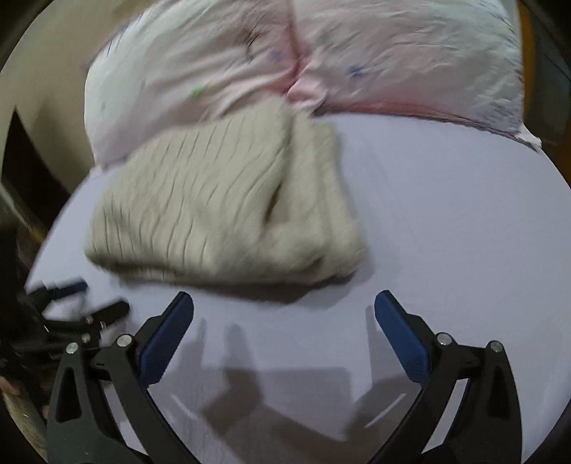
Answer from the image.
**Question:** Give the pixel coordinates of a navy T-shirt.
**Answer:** Navy T-shirt not found.

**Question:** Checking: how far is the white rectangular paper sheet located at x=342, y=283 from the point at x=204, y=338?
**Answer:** Can't see any white rectangular paper sheet.

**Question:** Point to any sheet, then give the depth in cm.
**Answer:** x=446, y=221, 14.6 cm

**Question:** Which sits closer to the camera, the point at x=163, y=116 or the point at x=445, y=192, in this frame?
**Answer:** The point at x=445, y=192.

